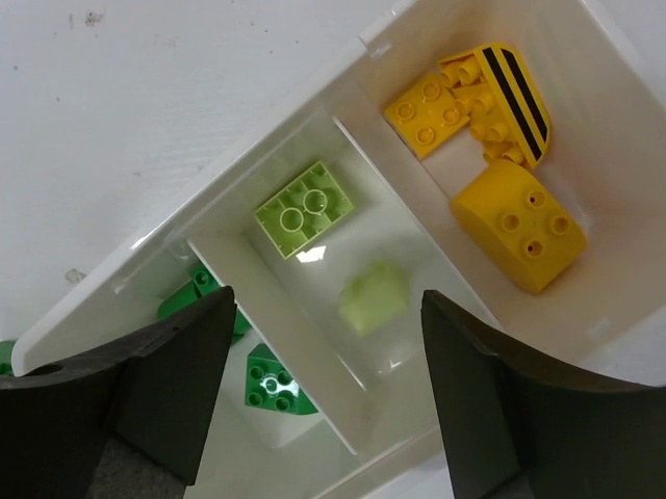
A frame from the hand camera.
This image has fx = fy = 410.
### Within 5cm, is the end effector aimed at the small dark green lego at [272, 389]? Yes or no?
No

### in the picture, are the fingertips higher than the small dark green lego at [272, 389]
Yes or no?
Yes

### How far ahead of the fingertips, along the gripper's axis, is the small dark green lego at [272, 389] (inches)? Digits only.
0.2

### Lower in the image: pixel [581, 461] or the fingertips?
Pixel [581, 461]

